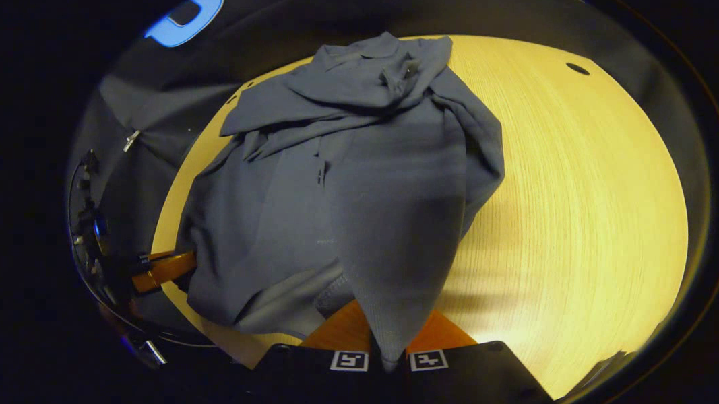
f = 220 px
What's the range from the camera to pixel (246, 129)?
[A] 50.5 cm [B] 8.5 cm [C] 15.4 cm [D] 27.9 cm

[D] 27.9 cm

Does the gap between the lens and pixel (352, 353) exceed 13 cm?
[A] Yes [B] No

[B] No

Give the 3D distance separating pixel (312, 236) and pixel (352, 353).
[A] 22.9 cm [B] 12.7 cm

[B] 12.7 cm

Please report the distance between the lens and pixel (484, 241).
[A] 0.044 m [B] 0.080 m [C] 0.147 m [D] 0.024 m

[C] 0.147 m

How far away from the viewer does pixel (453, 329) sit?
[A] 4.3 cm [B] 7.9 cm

[B] 7.9 cm

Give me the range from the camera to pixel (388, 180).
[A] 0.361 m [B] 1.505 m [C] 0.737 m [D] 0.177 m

[D] 0.177 m

